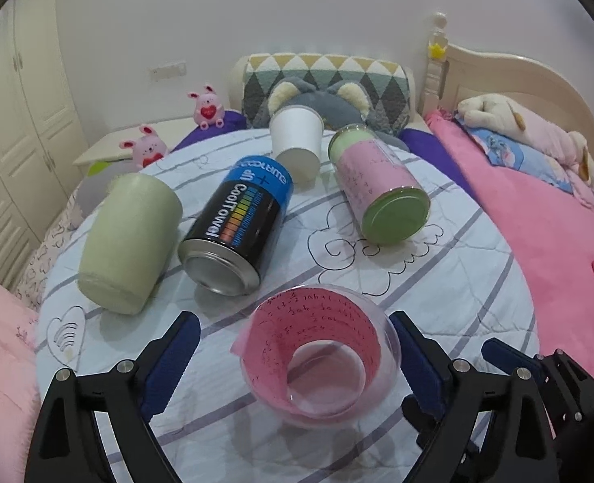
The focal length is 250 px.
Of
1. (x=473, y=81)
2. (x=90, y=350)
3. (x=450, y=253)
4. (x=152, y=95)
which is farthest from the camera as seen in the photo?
(x=152, y=95)

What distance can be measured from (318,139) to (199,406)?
0.936 feet

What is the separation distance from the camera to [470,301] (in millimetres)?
174

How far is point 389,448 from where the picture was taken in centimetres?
10.6

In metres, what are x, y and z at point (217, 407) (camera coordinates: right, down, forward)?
(-0.050, 0.105, 0.128)

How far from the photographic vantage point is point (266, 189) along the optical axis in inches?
7.53

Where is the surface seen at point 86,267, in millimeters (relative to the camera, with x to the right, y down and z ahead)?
(-152, 19, 132)

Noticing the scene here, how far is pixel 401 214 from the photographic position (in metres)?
0.191

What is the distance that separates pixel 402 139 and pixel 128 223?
86.4cm

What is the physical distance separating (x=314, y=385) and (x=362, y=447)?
0.053 meters

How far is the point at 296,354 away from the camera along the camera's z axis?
0.154 metres

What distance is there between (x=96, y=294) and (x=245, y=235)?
0.126 metres

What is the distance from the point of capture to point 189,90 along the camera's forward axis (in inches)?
41.57

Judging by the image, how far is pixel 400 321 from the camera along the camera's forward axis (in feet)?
0.325

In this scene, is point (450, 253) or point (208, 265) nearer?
point (208, 265)

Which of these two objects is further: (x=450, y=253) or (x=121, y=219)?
(x=450, y=253)

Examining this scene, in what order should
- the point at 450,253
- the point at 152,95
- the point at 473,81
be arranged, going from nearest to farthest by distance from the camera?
1. the point at 450,253
2. the point at 473,81
3. the point at 152,95

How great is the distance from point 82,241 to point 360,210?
1.040ft

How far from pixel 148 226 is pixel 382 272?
193mm

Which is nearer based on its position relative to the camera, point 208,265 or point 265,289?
point 208,265

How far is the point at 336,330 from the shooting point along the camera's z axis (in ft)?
0.442

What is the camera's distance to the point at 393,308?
17.6 centimetres

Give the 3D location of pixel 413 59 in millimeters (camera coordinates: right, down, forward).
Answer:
(517, -797, 795)
